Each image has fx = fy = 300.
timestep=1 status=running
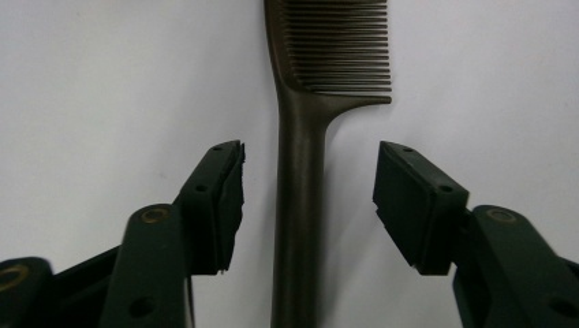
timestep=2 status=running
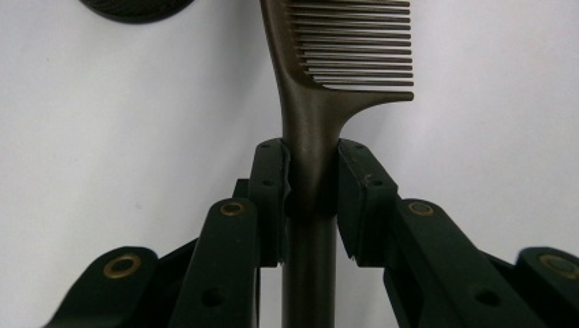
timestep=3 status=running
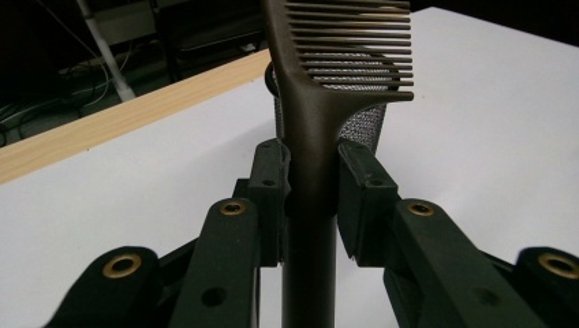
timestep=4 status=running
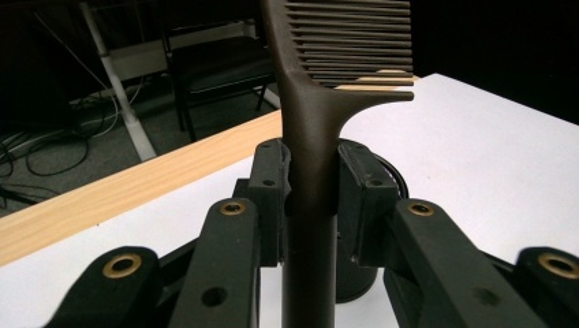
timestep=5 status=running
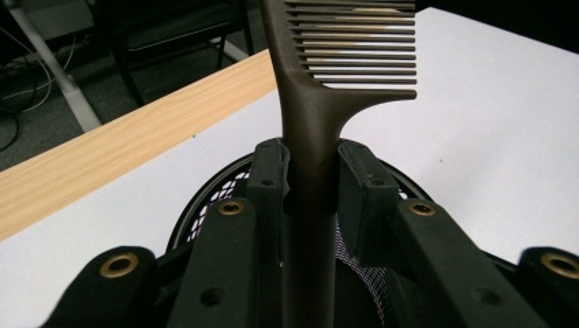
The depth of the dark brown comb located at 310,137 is 10.1 centimeters.
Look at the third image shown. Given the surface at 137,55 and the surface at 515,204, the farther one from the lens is the surface at 137,55.
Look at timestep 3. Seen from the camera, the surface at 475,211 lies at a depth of 23.6 centimeters.
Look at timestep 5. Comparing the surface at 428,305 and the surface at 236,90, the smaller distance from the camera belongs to the surface at 428,305.
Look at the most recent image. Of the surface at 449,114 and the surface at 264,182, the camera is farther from the surface at 449,114.
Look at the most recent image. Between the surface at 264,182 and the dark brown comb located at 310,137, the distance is 2.8 centimeters.
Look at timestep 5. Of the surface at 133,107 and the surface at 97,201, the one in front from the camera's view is the surface at 97,201.
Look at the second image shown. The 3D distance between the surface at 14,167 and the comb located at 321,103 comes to 16.2 centimeters.
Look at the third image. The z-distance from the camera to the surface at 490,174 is 26.2 centimeters.
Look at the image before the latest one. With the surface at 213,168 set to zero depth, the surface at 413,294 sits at -33.0 centimeters.
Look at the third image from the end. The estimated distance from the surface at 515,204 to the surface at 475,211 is 3.5 centimeters.
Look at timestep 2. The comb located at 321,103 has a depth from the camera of 10.0 centimeters.
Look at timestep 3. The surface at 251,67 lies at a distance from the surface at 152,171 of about 23.9 centimeters.
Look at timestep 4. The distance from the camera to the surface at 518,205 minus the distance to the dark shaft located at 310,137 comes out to 21.8 centimeters.
